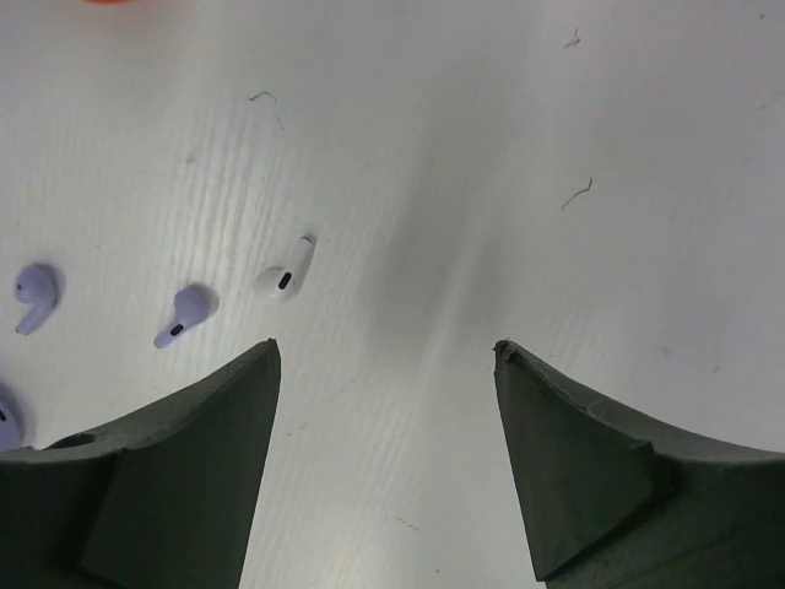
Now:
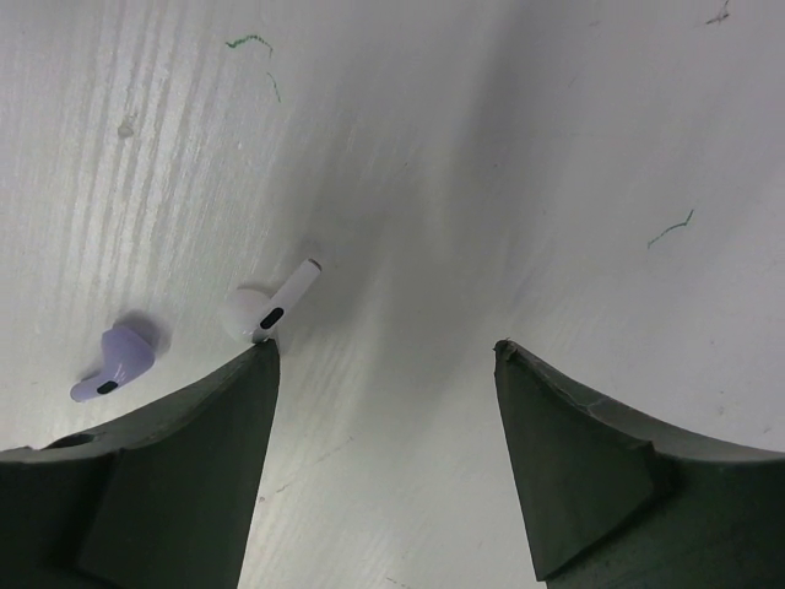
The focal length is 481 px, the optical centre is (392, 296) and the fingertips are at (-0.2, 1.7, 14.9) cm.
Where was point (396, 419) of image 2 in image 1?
[390, 362]
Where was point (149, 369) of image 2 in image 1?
[204, 320]
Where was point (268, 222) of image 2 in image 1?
[279, 211]
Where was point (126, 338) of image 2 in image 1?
[191, 299]
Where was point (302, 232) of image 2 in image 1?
[301, 217]
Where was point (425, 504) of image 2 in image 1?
[422, 444]
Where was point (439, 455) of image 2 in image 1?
[431, 397]
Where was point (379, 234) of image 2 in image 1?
[354, 215]
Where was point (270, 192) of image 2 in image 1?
[279, 191]
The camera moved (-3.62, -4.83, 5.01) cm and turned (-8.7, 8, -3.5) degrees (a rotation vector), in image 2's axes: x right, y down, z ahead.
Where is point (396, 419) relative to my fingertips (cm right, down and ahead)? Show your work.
Match in image 1: (390, 362)
Lens distortion: small
Corrected for the turn = (390, 362) rotated by (8.7, -8, 3.5) degrees = (321, 286)
Disparity in y = 286 - 419 = -133 px
Pixels from centre = 286 - 296 = -10 px
Depth = (focal length * move down - pixels from centre * move ahead) / disparity = (481 * (-4.83) - (-10) * 5.01) / (-133) = (-2323.23 - (-50.1)) / (-133) = -2273.13 / (-133) = 17.1 cm
Right of the camera = (x - centre x) * depth / focal length = (396 - 392) * 17.1 / 481 = 0.1 cm
Down from the camera = (y - centre y) * depth / focal length = (419 - 296) * 17.1 / 481 = 4.4 cm
Offset = (right, down, depth) - fingertips = (0.1, 4.4, 17.1) - (-0.2, 1.7, 14.9) = (0.3, 2.7, 2.2) cm
Is that point where the fingertips would close? no
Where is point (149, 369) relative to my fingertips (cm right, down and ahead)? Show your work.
Match in image 1: (204, 320)
Lens distortion: small
Corrected for the turn = (204, 320) rotated by (8.7, -8, 3.5) degrees = (121, 231)
Disparity in y = 231 - 369 = -138 px
Pixels from centre = 231 - 296 = -65 px
Depth = (focal length * move down - pixels from centre * move ahead) / disparity = (481 * (-4.83) - (-65) * 5.01) / (-138) = (-2323.23 - (-325.65)) / (-138) = -1997.58 / (-138) = 14.5 cm
Right of the camera = (x - centre x) * depth / focal length = (149 - 392) * 14.5 / 481 = -7.3 cm
Down from the camera = (y - centre y) * depth / focal length = (369 - 296) * 14.5 / 481 = 2.2 cm
Offset = (right, down, depth) - fingertips = (-7.3, 2.2, 14.5) - (-0.2, 1.7, 14.9) = (-7.1, 0.5, -0.4) cm
Is that point where the fingertips would close? no
